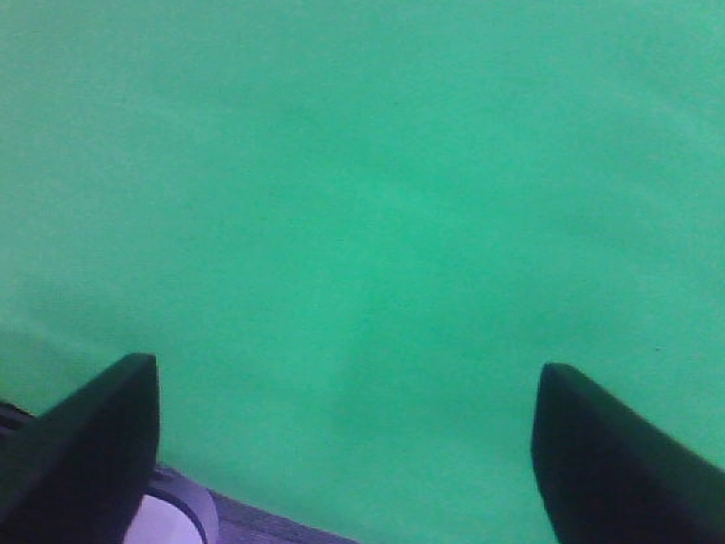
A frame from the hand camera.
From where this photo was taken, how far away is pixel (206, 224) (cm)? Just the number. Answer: 29
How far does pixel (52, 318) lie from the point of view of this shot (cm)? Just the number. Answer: 29
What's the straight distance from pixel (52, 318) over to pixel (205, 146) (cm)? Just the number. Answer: 10
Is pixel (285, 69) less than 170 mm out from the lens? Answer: No
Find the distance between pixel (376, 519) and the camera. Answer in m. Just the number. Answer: 0.29
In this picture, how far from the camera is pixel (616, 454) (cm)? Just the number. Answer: 9
